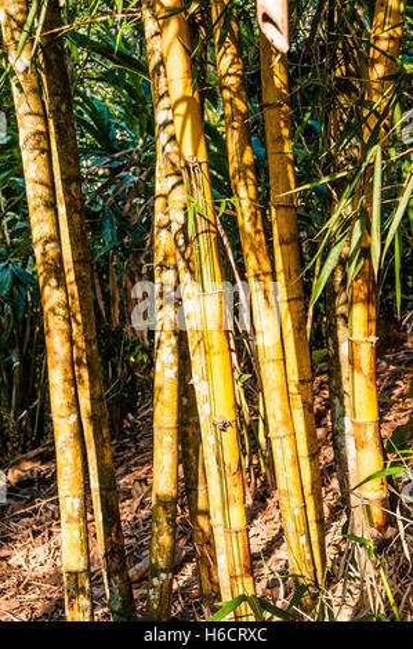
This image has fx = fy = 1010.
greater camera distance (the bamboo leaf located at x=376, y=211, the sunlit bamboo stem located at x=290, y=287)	The sunlit bamboo stem
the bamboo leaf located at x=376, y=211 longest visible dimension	0.27 m
